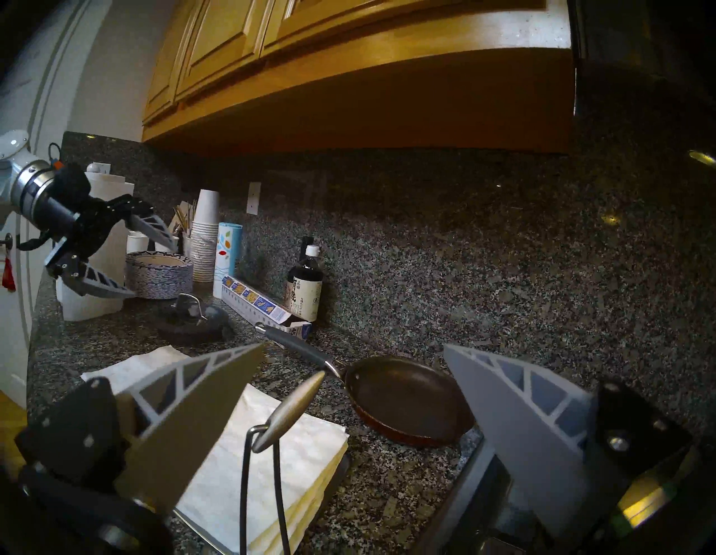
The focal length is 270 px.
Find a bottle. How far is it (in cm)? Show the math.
Location: (306, 272)
Edges: (293, 281), (322, 284)
Apparent size = sqrt((322 - 293)^2 + (284 - 281)^2) = 29 px
Physical size ≈ 6.5 cm
Depth = focal length * physical size / apparent size = 270 * 6.5 / 29 = 60.5 cm
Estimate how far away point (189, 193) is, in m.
1.128
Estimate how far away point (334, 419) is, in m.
0.380
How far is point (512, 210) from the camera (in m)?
0.449
